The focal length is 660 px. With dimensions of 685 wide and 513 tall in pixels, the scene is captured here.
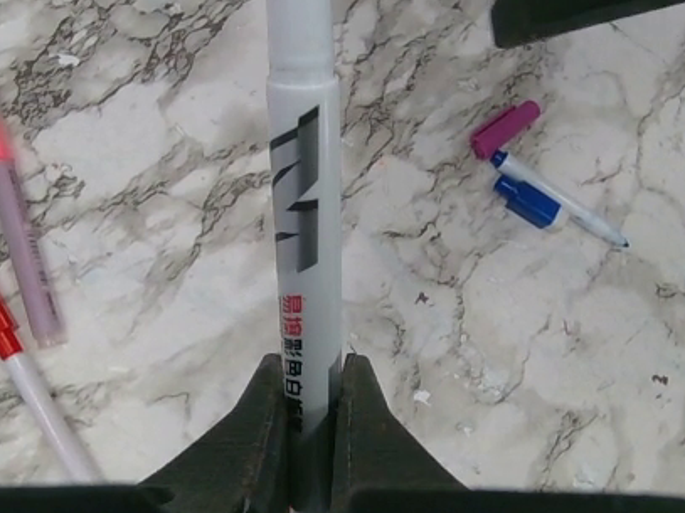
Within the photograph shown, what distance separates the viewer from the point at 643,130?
362mm

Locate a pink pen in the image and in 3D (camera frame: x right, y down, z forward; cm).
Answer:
(15,221), at (-13.4, -1.4, 27.3)

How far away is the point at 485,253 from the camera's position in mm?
328

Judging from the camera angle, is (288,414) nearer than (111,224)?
Yes

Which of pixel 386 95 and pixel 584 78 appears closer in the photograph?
pixel 386 95

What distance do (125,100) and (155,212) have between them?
5.4 centimetres

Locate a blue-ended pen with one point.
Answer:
(571, 209)

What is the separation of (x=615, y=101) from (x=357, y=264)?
0.571 feet

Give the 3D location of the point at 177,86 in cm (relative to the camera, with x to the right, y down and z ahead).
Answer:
(-7.6, -7.8, 30.9)

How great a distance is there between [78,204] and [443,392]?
187 millimetres

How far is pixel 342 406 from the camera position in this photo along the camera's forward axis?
0.11 m

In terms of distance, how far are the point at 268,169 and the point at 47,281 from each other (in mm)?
109

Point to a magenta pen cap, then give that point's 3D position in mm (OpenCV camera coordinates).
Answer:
[507,128], at (83, -64, 333)

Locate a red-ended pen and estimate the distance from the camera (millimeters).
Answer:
(29, 382), 265 millimeters

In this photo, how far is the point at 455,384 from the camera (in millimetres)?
313

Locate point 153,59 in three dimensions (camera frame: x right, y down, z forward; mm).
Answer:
(-87, -90, 309)

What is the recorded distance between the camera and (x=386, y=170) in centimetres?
32.4

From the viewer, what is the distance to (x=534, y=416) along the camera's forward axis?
31.9 cm

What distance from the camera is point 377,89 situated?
0.33 meters

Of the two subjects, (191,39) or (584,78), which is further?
(584,78)

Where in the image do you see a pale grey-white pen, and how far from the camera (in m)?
(300, 128), 0.089 m

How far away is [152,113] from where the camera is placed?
0.998 ft
